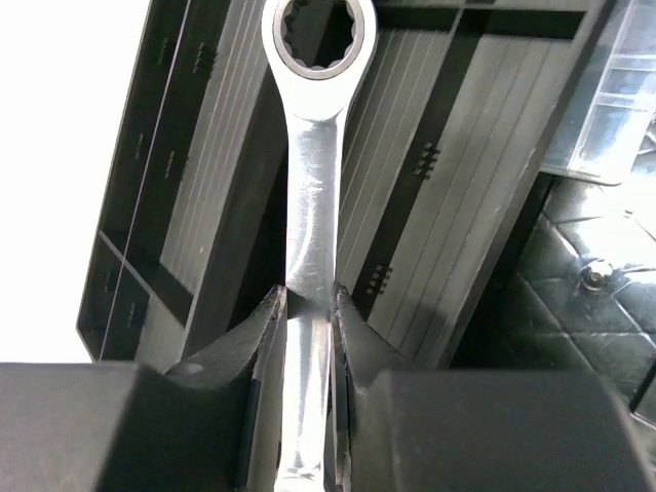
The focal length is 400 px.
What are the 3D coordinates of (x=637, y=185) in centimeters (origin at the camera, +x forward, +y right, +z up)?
(26.4, 20.5, 4.0)

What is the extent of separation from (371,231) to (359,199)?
0.021 m

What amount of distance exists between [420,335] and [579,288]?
5.84 inches

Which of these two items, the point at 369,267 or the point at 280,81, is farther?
the point at 369,267

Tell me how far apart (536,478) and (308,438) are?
139 mm

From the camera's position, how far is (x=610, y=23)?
0.271m

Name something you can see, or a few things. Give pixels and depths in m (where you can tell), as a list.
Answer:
- wrench (311, 194): 0.128 m
- clear organizer bin (626, 91)

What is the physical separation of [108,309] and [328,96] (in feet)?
0.893

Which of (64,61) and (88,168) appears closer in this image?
(64,61)

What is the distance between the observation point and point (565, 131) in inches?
11.21

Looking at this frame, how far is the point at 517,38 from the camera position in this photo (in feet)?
0.630

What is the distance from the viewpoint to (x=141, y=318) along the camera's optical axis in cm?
28.8

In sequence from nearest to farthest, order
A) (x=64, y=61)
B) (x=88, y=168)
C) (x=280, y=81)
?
(x=280, y=81) < (x=64, y=61) < (x=88, y=168)

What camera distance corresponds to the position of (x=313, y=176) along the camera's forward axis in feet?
0.413

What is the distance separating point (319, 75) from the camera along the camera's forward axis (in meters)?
0.114

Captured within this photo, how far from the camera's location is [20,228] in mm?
506

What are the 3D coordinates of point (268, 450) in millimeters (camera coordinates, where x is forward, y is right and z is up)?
(83, -12, -43)

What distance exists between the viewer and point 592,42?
16.6 centimetres
